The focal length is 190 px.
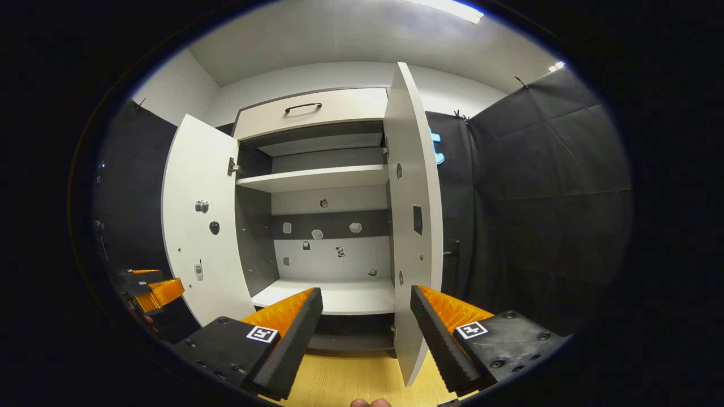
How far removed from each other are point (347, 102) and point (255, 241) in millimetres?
556

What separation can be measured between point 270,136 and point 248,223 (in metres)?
0.305

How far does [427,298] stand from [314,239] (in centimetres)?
60.0

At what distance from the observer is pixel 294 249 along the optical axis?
65.6 centimetres

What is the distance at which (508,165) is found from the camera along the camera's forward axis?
62.8 cm

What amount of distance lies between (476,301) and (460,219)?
21.42 inches

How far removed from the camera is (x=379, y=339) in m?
0.482

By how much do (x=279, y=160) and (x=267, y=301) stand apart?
1.907 feet

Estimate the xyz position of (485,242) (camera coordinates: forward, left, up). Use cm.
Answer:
(77.7, -63.4, -20.6)

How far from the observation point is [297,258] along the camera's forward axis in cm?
65.5

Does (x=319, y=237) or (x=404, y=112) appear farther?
(x=319, y=237)

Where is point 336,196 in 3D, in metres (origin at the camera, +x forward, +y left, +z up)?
(0.678, 0.102, 0.049)

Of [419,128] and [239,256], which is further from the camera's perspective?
[239,256]

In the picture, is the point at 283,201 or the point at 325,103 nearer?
the point at 325,103

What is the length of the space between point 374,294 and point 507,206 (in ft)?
2.367

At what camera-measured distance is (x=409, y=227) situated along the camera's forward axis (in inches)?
10.54

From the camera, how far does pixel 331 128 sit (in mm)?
432

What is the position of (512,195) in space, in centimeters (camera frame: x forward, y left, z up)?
(61.8, -67.6, 6.2)

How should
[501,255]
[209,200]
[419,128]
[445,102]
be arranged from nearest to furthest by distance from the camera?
1. [419,128]
2. [209,200]
3. [501,255]
4. [445,102]

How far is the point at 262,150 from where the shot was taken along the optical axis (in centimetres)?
53.9

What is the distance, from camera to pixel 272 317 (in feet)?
0.288

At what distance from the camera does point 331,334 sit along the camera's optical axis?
0.516m

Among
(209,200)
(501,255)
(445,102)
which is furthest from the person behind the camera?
(445,102)
